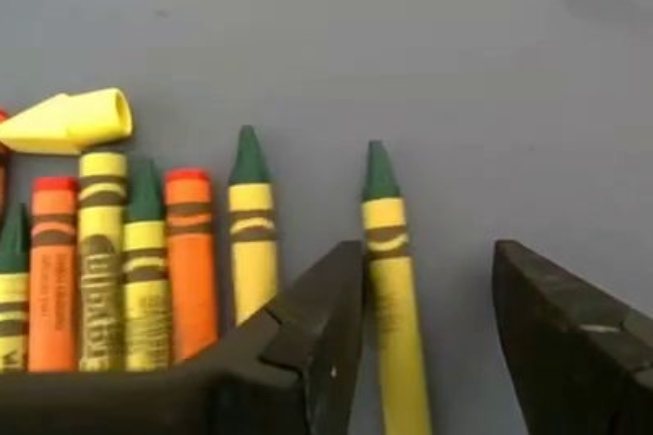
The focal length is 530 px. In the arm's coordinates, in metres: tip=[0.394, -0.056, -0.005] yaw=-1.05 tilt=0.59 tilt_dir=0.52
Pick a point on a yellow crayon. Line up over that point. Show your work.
Yellow crayon: at (403, 377)
Where the gripper would land: (428, 272)
Error right in the image ≈ -0.006 m
Error up in the image ≈ -0.021 m
Image right, in the arm's axes = (cos(yaw), sin(yaw)) = (cos(-1.05), sin(-1.05)) = (0.498, -0.867)
Image up, in the arm's axes = (-sin(yaw), cos(yaw)) = (0.867, 0.498)
Move = error right × image right + error up × image up = -0.006 × (0.498, -0.867) + (-0.021) × (0.867, 0.498) = (-0.021, -0.005) m
Target = tip + move = (0.394, -0.056) + (-0.021, -0.005) = (0.373, -0.061) m
Distance to move = √((-0.021)² + (-0.005)²) = 0.022 m
Lined up before moving (within 0.02 m)? 0.022 ≥ 0.02, so no
